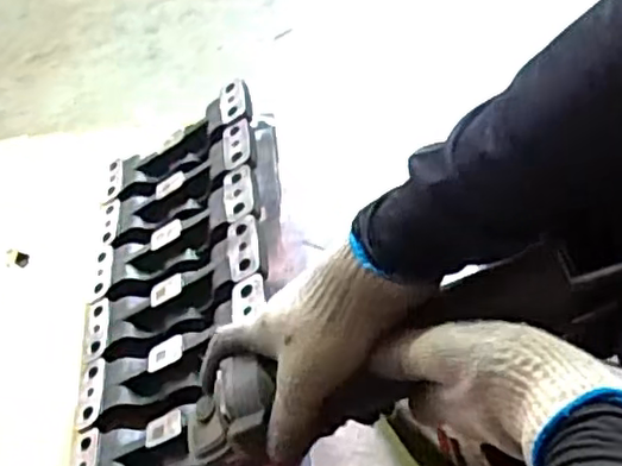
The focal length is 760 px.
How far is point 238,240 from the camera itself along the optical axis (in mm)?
736

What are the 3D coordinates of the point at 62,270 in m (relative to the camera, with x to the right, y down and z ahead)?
(-0.286, 0.043, 0.860)

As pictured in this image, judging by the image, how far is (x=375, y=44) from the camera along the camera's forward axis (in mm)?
1462

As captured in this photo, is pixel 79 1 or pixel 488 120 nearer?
pixel 488 120

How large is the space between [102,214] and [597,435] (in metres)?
0.694

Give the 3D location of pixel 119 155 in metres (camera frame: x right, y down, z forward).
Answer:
(-0.245, -0.098, 0.971)

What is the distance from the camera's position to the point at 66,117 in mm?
1237

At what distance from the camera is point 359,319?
422mm

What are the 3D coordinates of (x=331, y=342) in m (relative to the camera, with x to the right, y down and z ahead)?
(0.011, 0.062, 0.425)

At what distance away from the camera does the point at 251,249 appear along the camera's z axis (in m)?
0.721

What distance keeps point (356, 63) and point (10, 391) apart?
907 mm

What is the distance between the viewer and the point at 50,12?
145.1 cm

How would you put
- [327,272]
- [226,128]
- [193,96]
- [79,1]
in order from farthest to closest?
[79,1]
[193,96]
[226,128]
[327,272]

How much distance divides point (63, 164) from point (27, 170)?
0.153 ft

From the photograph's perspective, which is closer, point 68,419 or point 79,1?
point 68,419

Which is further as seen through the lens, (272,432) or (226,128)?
(226,128)

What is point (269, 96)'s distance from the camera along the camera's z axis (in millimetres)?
1361

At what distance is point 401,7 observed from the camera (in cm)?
154.6

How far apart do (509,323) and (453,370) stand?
0.122 ft

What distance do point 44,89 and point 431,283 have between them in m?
1.006

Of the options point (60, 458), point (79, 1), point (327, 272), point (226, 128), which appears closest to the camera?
point (327, 272)

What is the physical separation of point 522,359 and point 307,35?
1.149 meters

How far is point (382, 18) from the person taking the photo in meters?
1.500
